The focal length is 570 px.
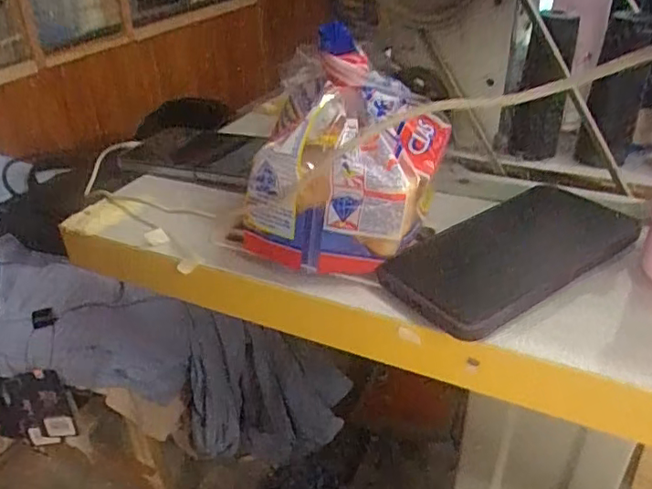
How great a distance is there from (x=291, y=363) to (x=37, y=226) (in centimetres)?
39.2

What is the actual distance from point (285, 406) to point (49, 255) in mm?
394

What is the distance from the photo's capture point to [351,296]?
0.34m

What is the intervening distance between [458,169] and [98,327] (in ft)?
1.53

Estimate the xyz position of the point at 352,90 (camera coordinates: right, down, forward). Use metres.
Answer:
(0.016, -0.093, 0.348)

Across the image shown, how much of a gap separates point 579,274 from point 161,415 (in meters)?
0.63

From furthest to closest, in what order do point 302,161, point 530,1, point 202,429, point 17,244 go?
1. point 202,429
2. point 17,244
3. point 530,1
4. point 302,161

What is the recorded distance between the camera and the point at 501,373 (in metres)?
0.31

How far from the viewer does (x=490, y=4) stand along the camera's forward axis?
0.45 m

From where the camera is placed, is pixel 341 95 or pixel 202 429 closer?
pixel 341 95

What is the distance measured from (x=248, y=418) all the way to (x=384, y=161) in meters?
0.61

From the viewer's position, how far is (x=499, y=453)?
1.558 feet

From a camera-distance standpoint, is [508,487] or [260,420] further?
[260,420]

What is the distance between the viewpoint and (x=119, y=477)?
104.5 cm

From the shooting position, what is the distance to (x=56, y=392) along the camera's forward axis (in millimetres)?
714

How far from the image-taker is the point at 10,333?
69.3 centimetres

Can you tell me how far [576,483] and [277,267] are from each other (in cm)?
29.9

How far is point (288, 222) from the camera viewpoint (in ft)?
1.13

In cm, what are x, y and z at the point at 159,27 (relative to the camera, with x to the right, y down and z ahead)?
(-32.8, -42.6, 113.0)

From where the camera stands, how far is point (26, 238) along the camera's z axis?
2.307 feet

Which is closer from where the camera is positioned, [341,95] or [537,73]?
[341,95]

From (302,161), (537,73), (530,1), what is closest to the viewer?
(302,161)

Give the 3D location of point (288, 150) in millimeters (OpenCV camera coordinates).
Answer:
(-22, -54, 330)
